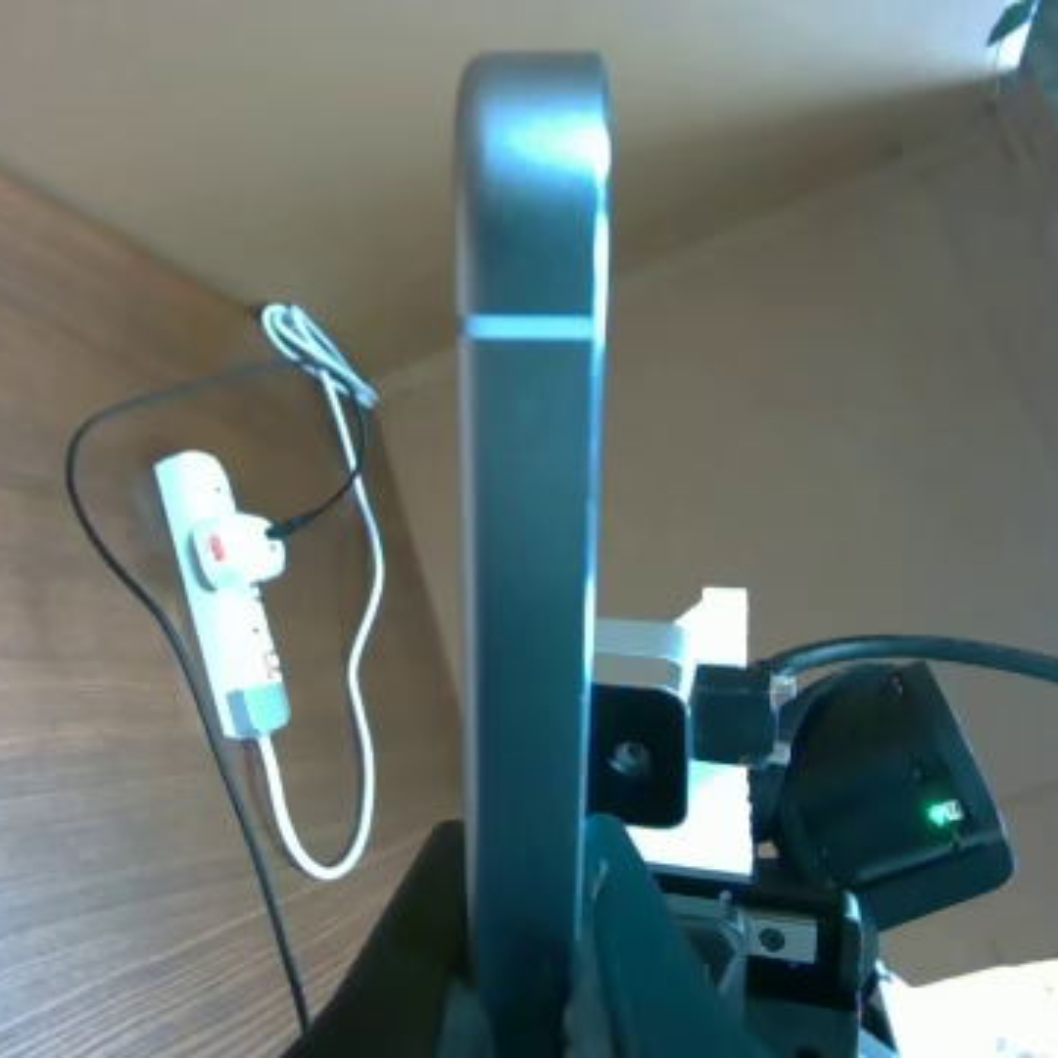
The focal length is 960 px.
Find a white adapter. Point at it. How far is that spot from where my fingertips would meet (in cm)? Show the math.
Where the fingertips would meet: at (518, 868), depth ≈ 9.5 cm
White adapter: at (227, 556), depth ≈ 63.0 cm
Ahead = object depth − fingertip depth = 63.0 − 9.5 = 53.5 cm
Right of the fingertips ≈ -19.8 cm
Down from the fingertips ≈ -1.7 cm
Straight-line distance = √(ahead² + right² + down²) = √(53.5² + (-19.8)² + (-1.7)²) = 57.1 cm
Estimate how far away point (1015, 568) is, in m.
0.877
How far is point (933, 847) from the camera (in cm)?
27.0
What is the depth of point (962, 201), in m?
0.930
